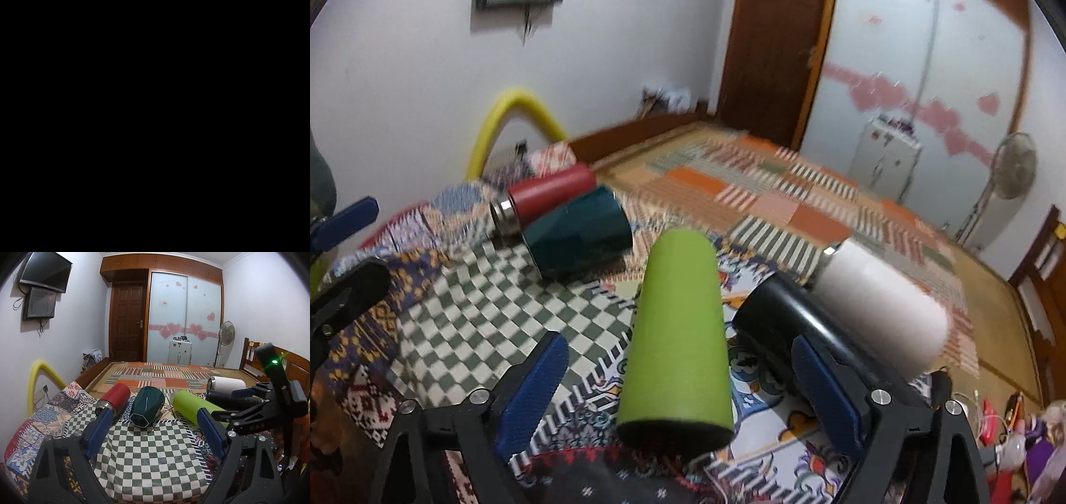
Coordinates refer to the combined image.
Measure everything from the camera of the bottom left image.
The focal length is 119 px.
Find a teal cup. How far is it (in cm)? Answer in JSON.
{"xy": [147, 407], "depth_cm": 24.3}
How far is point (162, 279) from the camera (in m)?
1.699
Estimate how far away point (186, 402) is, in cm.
27.4
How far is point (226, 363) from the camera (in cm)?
200.6
